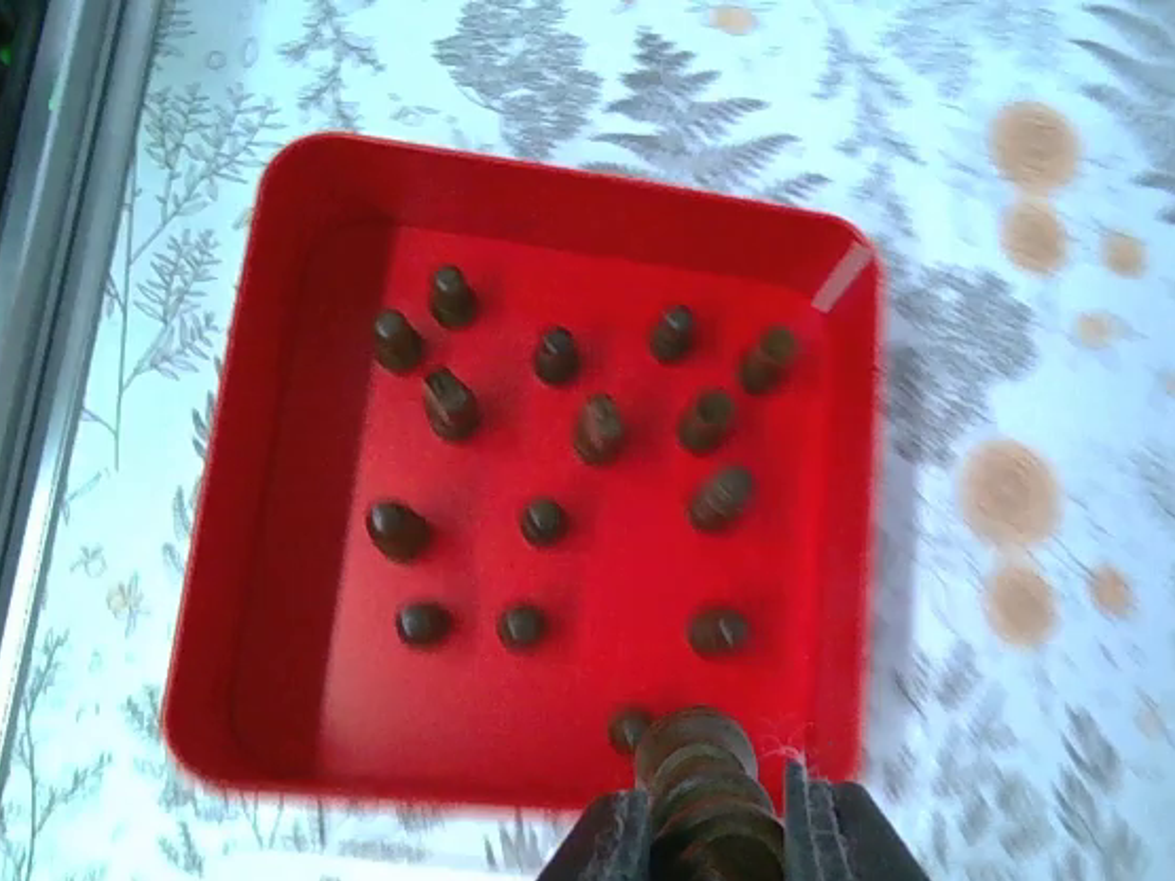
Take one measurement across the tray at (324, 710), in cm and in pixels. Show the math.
Real size ≈ 19.5 cm
Edges: (504, 806), (558, 168)
Size in pixels = √((558 - 504)² + (806 - 168)²) = 640 px
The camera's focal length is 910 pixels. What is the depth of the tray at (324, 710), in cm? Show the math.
Depth = focal length × real size / size in pixels = 910 × 19.5 / 640 = 27.7 cm
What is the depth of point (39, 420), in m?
0.284
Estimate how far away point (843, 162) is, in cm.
35.0
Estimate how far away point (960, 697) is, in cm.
32.3
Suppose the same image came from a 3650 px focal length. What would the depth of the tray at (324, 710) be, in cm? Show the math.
Depth = focal length × real size / size in pixels = 3650 × 19.5 / 640 = 111.2 cm
